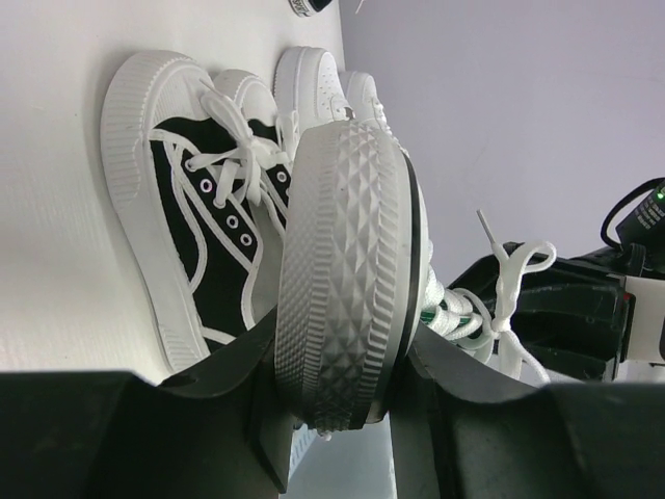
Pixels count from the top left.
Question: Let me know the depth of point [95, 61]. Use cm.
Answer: 25.3 centimetres

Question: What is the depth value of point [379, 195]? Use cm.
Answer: 9.2 centimetres

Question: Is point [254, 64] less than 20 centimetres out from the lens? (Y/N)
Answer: N

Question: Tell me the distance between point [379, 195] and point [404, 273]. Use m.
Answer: 0.018 metres

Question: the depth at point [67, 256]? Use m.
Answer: 0.235 metres

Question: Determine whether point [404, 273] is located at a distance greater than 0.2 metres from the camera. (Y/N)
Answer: N

